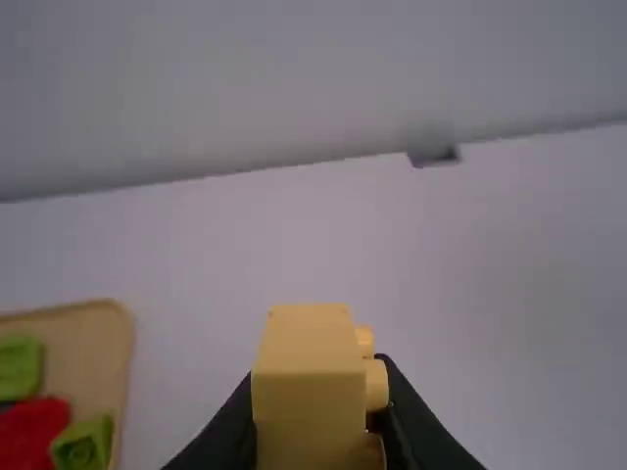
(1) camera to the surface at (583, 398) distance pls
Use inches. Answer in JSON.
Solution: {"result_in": 12.6}
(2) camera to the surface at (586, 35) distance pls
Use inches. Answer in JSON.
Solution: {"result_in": 16.5}
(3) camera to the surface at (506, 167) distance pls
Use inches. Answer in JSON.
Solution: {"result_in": 18.4}
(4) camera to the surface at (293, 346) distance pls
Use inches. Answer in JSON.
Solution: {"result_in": 2.8}
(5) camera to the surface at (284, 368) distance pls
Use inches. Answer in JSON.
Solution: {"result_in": 2.4}
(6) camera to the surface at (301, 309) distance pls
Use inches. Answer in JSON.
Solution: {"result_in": 3.5}
